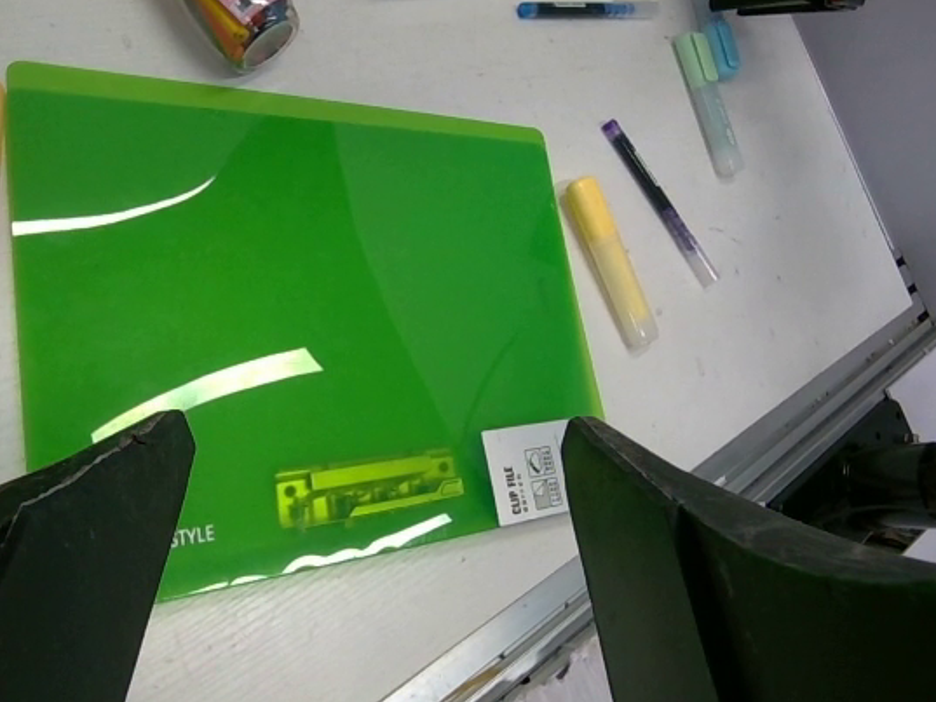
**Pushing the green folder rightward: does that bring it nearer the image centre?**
yes

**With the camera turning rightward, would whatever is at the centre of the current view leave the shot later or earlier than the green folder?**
later

